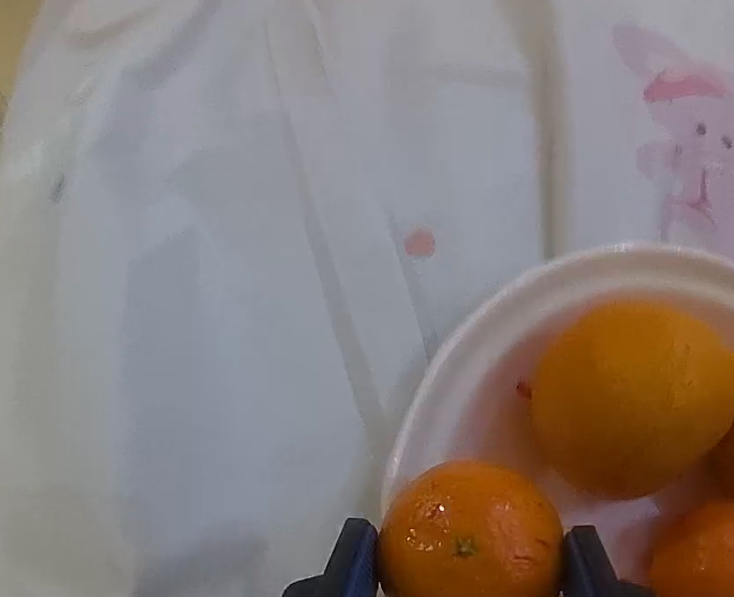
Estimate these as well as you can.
Can you see the white plate? True or false? True
Point (x=494, y=356) from the small mandarin at (x=715, y=571), distance? Roughly is fine. 92 mm
Can you tell how far point (x=487, y=26) is from the camera? Roughly is fine. 234 mm
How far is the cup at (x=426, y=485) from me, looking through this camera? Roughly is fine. I don't see the cup anywhere in the frame.
The white cloth at (x=244, y=231) from point (x=327, y=443), distance? Roughly is fine. 79 mm
